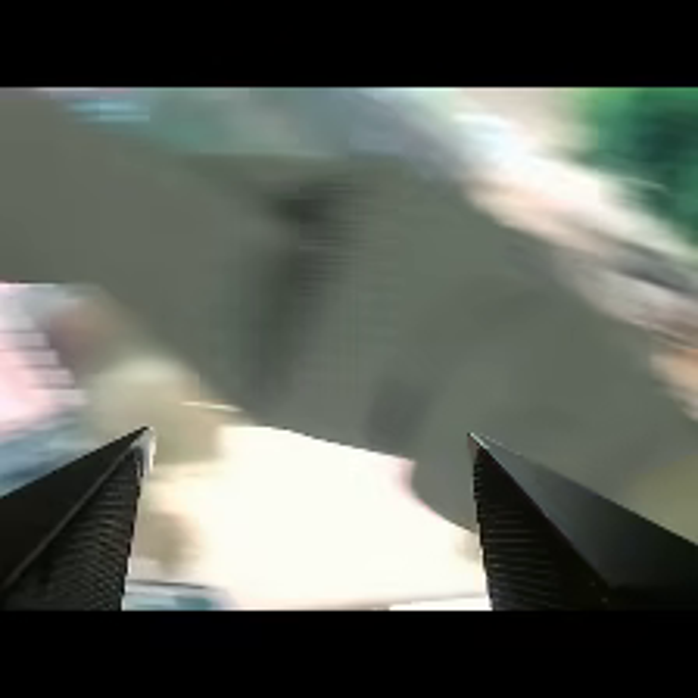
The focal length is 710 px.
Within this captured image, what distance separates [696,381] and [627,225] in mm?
79

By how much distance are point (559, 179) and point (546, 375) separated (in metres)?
0.088

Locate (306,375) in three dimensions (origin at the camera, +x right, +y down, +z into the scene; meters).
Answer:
(0.002, -0.005, 0.327)

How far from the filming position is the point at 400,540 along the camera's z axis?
35.6cm

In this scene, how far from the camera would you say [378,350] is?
12.74 inches

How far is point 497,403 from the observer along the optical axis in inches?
13.13

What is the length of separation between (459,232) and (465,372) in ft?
0.210

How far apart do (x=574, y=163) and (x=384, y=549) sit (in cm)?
20.1

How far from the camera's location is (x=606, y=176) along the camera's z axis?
1.029 feet

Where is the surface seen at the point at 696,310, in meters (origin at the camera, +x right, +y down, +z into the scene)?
(0.177, -0.035, 0.322)

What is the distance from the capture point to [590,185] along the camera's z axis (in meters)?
0.315

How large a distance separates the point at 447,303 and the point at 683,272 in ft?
0.346

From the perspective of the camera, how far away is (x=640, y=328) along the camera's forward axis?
0.325 metres

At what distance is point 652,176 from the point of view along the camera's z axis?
31.2 centimetres

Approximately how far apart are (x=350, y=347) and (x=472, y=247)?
0.069m

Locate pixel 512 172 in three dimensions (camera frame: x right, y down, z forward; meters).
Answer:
(0.093, -0.095, 0.316)

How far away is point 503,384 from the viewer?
0.332 m

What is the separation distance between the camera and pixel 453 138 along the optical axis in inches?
12.41
